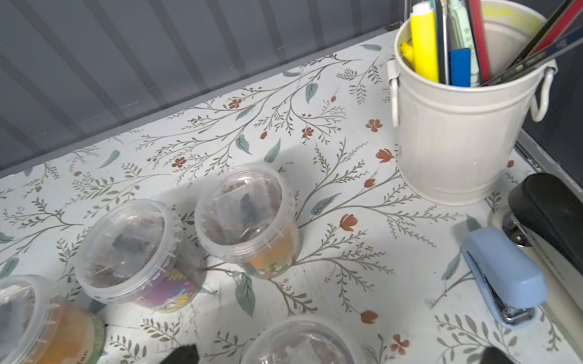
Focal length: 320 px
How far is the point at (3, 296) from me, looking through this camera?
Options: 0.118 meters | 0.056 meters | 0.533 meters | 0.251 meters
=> 0.251 meters
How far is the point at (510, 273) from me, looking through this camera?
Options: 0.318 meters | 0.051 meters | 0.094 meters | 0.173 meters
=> 0.173 meters
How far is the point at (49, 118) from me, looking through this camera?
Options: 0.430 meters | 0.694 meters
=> 0.430 meters
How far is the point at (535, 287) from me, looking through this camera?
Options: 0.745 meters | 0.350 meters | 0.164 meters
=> 0.164 meters
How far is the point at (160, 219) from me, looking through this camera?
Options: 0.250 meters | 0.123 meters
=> 0.250 meters
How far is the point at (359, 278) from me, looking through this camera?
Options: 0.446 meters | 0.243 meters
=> 0.243 meters
